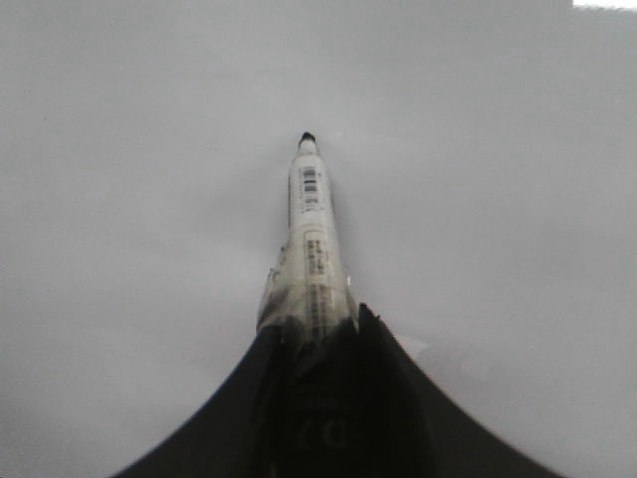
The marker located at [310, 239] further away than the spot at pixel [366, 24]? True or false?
false
